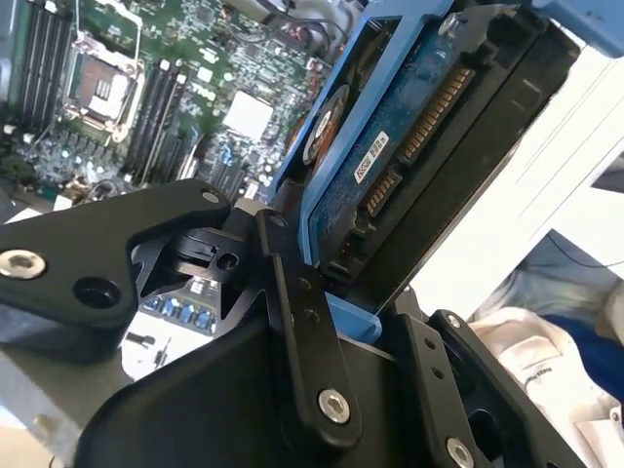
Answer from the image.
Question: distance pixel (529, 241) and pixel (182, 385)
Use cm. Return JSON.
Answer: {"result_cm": 61}

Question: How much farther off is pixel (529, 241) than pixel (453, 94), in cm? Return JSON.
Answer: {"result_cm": 48}

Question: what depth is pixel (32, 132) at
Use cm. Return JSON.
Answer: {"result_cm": 45}

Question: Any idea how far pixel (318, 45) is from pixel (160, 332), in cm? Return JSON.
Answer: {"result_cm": 50}

